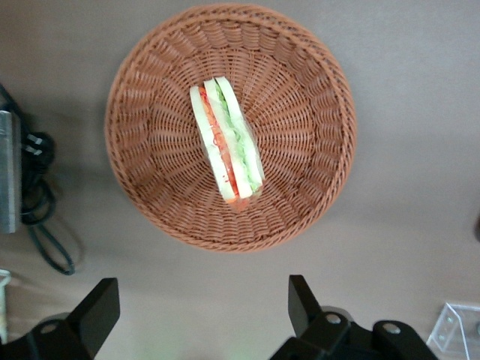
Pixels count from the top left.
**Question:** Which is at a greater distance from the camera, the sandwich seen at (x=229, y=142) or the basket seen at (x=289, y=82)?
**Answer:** basket

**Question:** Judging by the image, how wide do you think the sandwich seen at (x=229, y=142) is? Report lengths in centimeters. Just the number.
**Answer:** 5.0

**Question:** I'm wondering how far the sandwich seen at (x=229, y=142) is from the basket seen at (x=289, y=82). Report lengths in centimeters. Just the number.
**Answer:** 12.2

